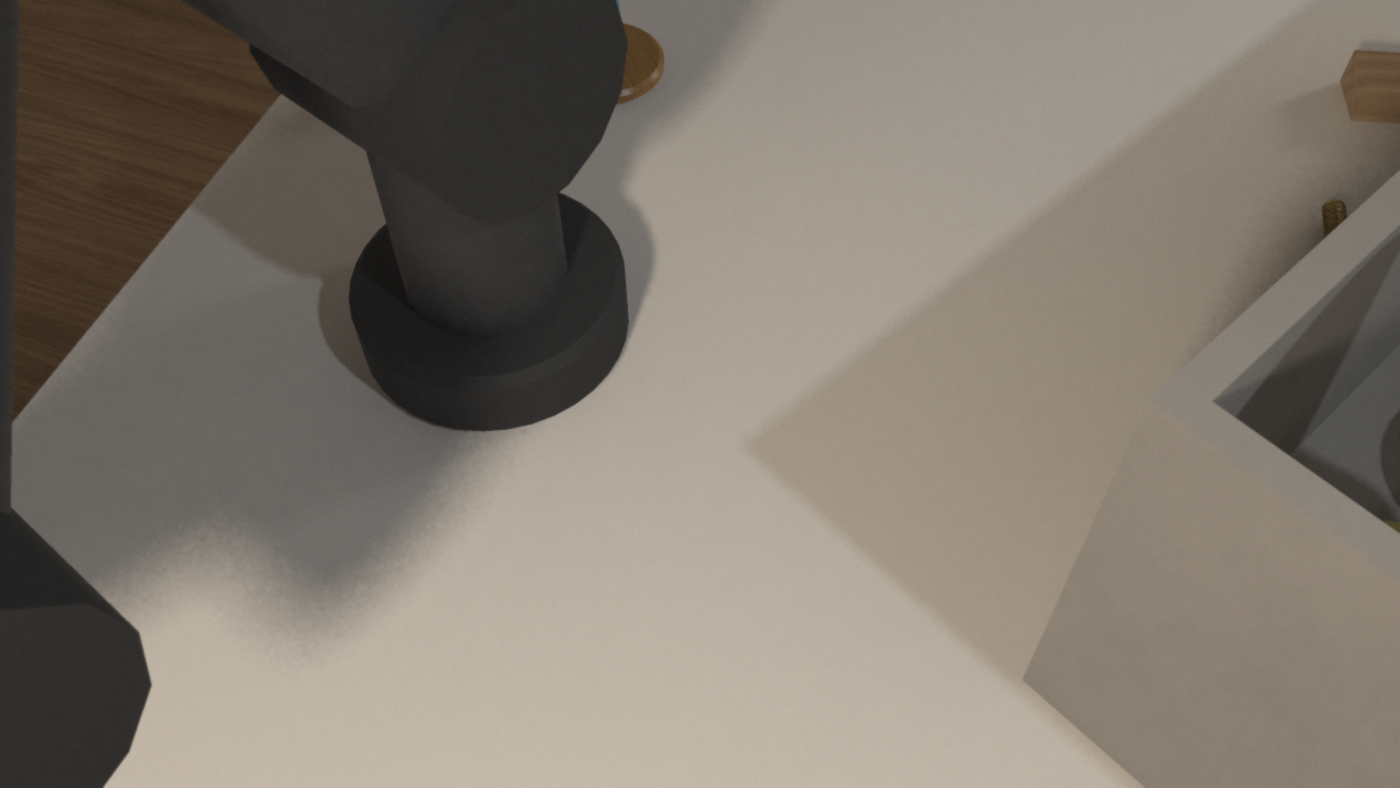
From where this photo was taken, how far away is the point at (x=35, y=280)?
(A) 149 centimetres
(B) 308 centimetres
A

What's the range from the camera to the point at (x=1161, y=455)?
(A) 55 centimetres
(B) 22 centimetres
(C) 87 centimetres
(D) 35 centimetres
D

How far is the point at (x=6, y=53) from me, looking through this camera?
(A) 27 centimetres
(B) 46 centimetres
A

From where this photo was taken, how far away is the point at (x=386, y=170)?
(A) 74 centimetres
(B) 29 centimetres
(C) 46 centimetres
C

Quick check: how far is the point at (x=6, y=53) from the point at (x=35, y=280)?
(A) 136 centimetres
(B) 242 centimetres
A

camera to the point at (x=1290, y=346) distance pls
(A) 19 centimetres
(B) 10 centimetres
(C) 37 centimetres
(D) 5 centimetres
C

